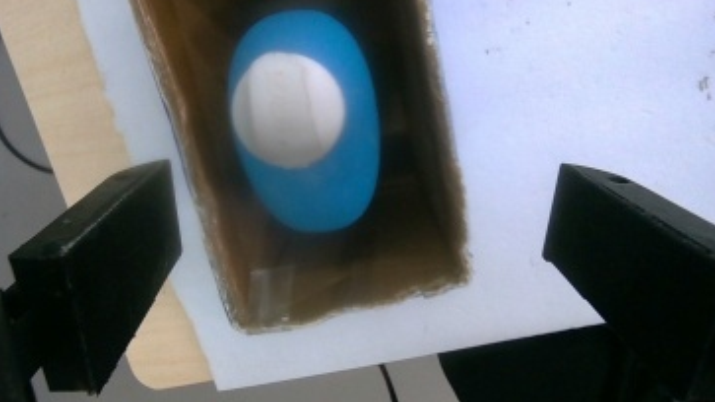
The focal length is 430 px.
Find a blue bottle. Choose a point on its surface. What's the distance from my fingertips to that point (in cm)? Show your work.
Where the fingertips would meet: pixel (355, 196), depth ≈ 11.4 cm
Blue bottle: pixel (304, 119), depth ≈ 11.8 cm
Forward = object depth − fingertip depth = 11.8 − 11.4 = 0.4 cm
Right of the fingertips ≈ -1.4 cm
Down from the fingertips ≈ -2.1 cm
Distance = √(forward² + right² + down²) = √(0.4² + (-1.4)² + (-2.1)²) = 2.6 cm
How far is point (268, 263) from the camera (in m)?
0.194
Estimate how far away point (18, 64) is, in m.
0.355
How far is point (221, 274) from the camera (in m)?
0.167
